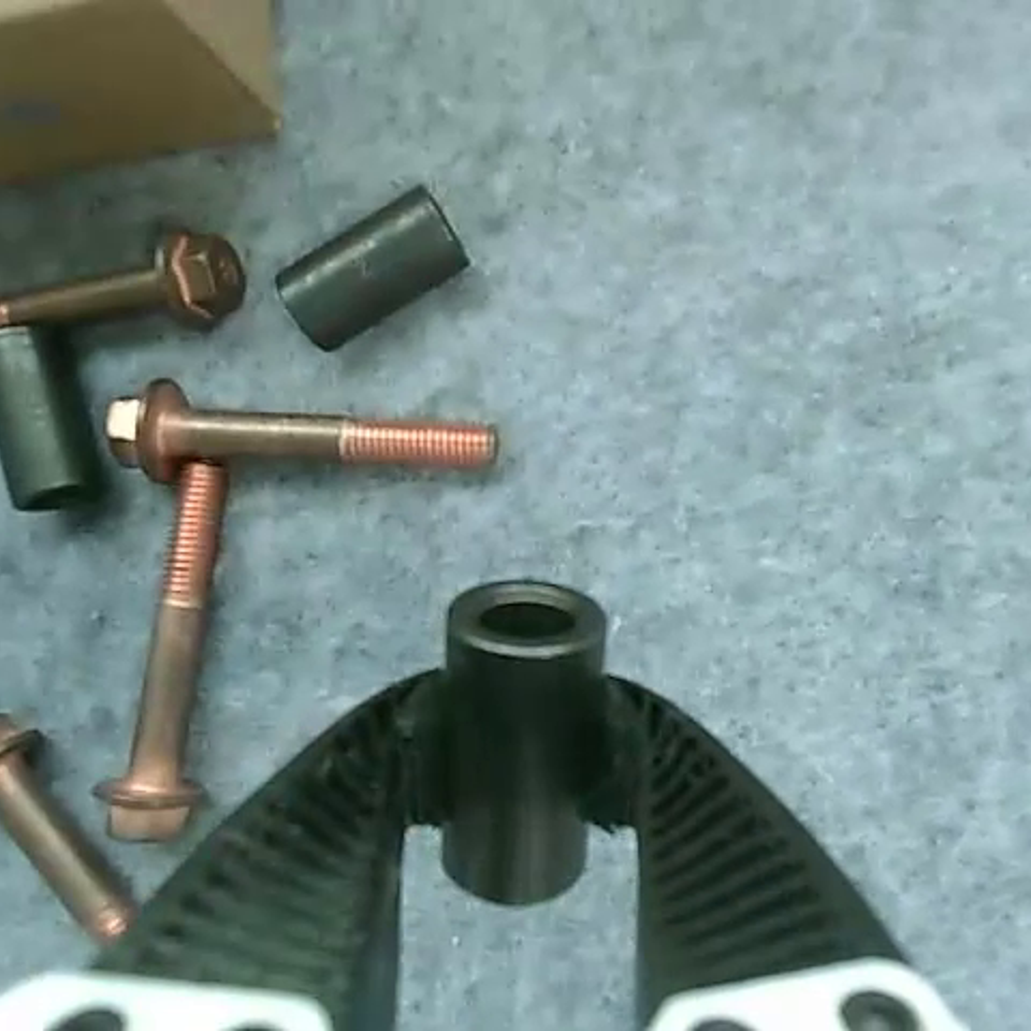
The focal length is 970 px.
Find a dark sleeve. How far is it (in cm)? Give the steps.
Location: (41, 415)
Edge pixels: (16, 328), (64, 508)
Apparent size = √((64 - 16)² + (508 - 328)²) = 186 px
Real size ≈ 3.7 cm
Distance = focal length · real size / apparent size = 970 · 3.7 / 186 = 19.3 cm
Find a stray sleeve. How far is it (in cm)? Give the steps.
Location: (370, 267)
Edge pixels: (295, 318), (448, 222)
Apparent size = √((448 - 295)² + (318 - 222)²) = 181 px
Real size ≈ 3.4 cm
Distance = focal length · real size / apparent size = 970 · 3.4 / 181 = 18.2 cm
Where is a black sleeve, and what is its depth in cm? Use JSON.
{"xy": [520, 752], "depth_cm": 10.7}
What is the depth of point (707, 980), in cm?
7.7
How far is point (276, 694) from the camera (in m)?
0.197
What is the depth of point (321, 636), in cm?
19.6
